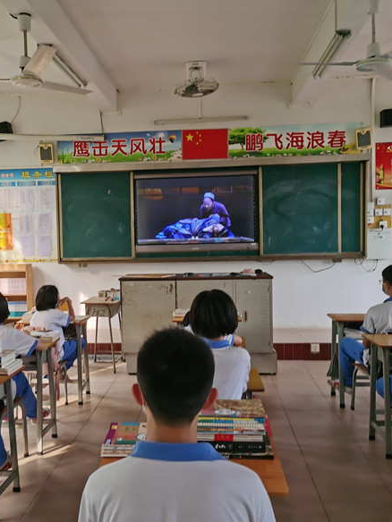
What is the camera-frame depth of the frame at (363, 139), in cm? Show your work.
Opposite edges: (363, 127), (363, 149)
Real size across the line of sight ≈ 28.5 cm
Size in pixels = 149 − 127 = 22 px
Focal length ≈ 560 px
Depth = focal length × real size ÷ size in pixels = 560 × 28.5 ÷ 22 = 725.5 cm
